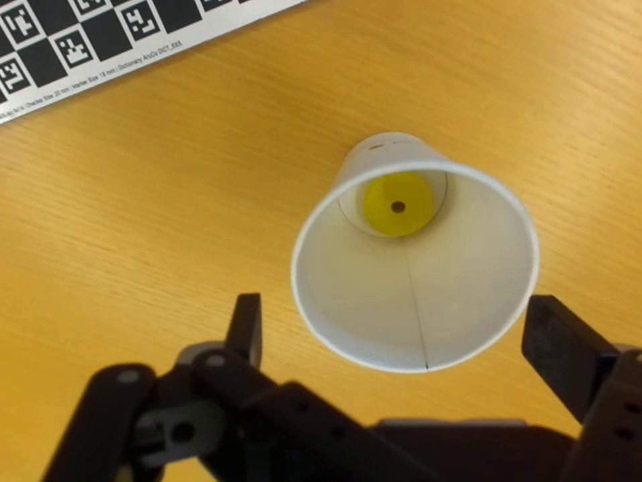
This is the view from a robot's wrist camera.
(1) how far pixel x=564, y=90 from the white cup at x=461, y=288
I need it in cm.
Solution: 12.3 cm.
(2) Need depth of the white cup at x=461, y=288 from the camera. I need it in cm.
Solution: 21.3 cm.
(3) Which is further into the scene, pixel x=364, y=430 or pixel x=401, y=128?
Solution: Pixel x=401, y=128.
(4) Roughly how far is pixel x=513, y=272 from pixel x=567, y=63 in the actual scene? I need it in cm.
Solution: 13.1 cm.
(5) Which is closer to the camera if you compare pixel x=27, y=310 and pixel x=210, y=125?
Solution: Pixel x=210, y=125.
(6) What's the distance to pixel x=513, y=272 from the camera position? I need it in cm.
Solution: 18.1 cm.
